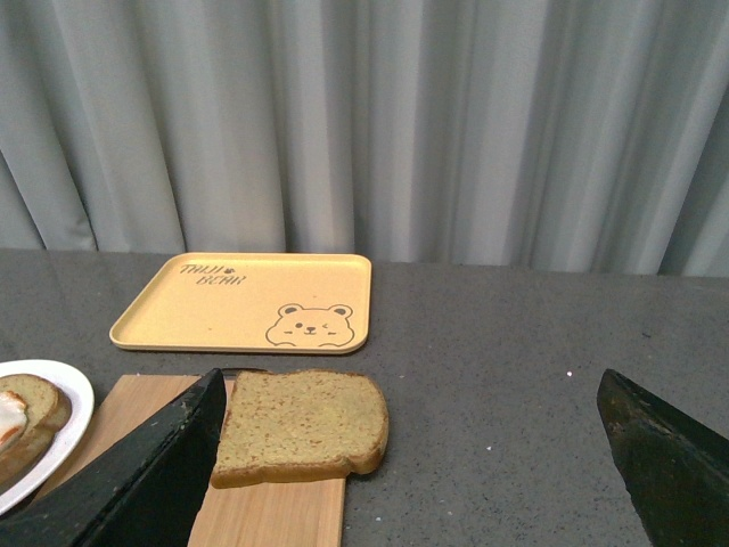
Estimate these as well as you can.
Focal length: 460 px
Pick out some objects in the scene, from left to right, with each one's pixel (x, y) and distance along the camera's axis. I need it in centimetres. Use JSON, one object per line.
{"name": "brown bread slice", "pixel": [49, 408], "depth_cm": 38.0}
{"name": "white plate", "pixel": [76, 386], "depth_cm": 43.5}
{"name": "yellow tray", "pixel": [222, 302], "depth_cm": 61.6}
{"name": "wooden cutting board", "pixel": [265, 514], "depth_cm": 34.0}
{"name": "brown bread slice", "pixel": [313, 424], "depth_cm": 39.1}
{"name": "gray curtain", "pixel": [556, 135], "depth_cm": 63.8}

